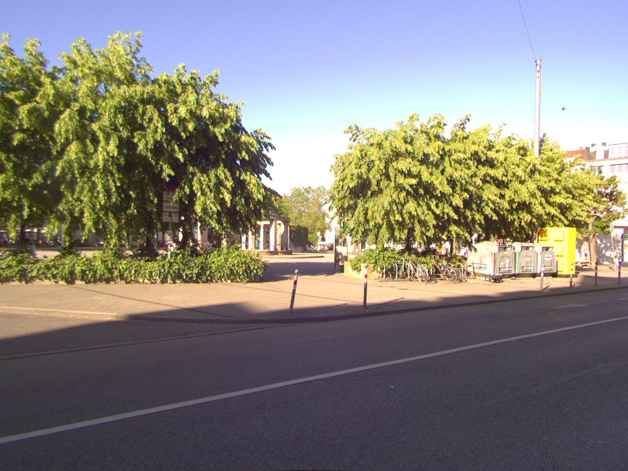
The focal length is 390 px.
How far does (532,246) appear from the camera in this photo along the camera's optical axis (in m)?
18.3

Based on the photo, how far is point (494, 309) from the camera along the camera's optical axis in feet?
30.1

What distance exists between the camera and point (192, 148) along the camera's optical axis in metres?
13.6

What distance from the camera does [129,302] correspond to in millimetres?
9201

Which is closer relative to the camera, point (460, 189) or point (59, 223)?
point (59, 223)

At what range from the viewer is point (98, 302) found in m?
9.01

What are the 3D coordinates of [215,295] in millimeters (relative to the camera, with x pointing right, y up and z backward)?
(-2681, -1568, -10492)

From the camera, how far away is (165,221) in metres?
14.9

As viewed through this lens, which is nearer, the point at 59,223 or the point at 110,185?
the point at 110,185

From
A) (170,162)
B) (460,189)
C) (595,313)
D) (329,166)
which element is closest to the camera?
(595,313)

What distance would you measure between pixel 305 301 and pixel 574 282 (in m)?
12.1

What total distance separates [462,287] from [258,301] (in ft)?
25.2

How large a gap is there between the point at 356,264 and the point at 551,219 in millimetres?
12157

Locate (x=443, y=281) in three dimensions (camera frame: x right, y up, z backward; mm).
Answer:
(4995, -1706, -14923)

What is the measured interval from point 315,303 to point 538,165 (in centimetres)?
1482

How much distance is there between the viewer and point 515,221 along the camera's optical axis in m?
18.8

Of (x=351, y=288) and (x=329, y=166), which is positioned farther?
(x=329, y=166)

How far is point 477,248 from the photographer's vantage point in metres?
17.5

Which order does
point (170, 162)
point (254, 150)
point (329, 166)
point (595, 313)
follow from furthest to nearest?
point (329, 166), point (254, 150), point (170, 162), point (595, 313)

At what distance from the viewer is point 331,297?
35.7ft

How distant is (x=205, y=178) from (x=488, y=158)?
505 inches

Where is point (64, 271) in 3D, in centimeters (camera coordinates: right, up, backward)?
(-808, -114, -1251)

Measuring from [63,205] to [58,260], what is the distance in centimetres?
182
